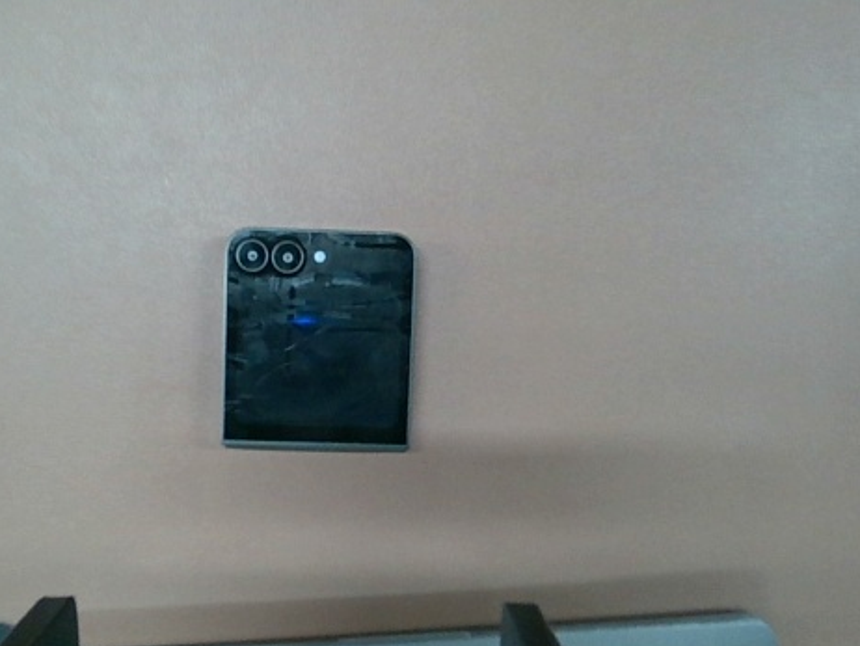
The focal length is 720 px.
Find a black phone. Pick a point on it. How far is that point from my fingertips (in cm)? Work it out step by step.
Where the fingertips would meet: pixel (296, 620), depth ≈ 16.4 cm
Black phone: pixel (321, 300), depth ≈ 27.3 cm
Ahead = object depth - fingertip depth = 27.3 - 16.4 = 10.9 cm
Right of the fingertips ≈ 0.2 cm
Down from the fingertips ≈ -8.2 cm
Total distance = √(ahead² + right² + down²) = √(10.9² + 0.2² + (-8.2)²) = 13.6 cm
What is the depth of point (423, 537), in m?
0.294
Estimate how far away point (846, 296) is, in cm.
29.0
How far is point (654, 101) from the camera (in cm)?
28.2
